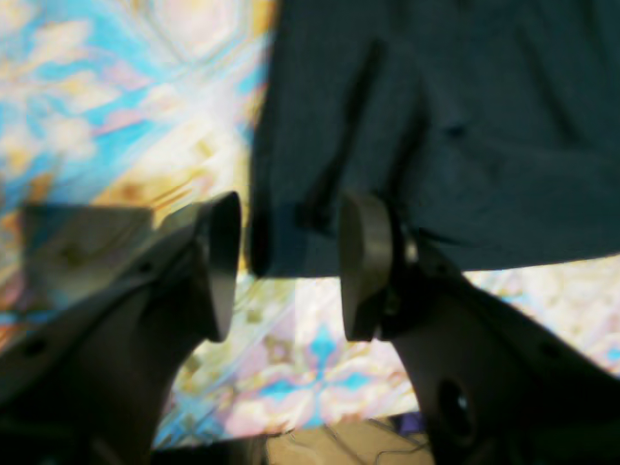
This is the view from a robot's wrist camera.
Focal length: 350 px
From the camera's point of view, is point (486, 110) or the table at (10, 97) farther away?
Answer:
point (486, 110)
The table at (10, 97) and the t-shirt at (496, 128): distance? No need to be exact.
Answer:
~22cm
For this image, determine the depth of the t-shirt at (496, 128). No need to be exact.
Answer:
~19cm
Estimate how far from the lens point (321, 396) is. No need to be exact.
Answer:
~18cm
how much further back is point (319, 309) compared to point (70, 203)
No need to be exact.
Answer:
~4cm
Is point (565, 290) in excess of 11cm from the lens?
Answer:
yes
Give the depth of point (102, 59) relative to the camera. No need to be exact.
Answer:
~12cm
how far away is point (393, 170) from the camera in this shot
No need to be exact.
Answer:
~17cm
